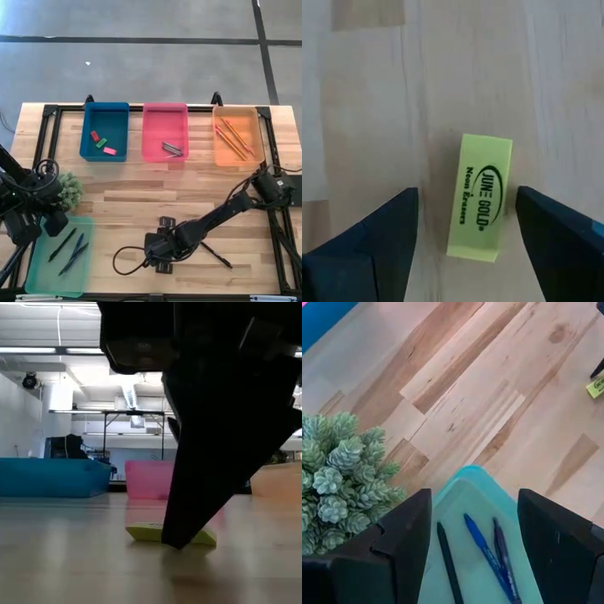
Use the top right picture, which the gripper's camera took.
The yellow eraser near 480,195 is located 1.0 cm from the end effector's fingertips.
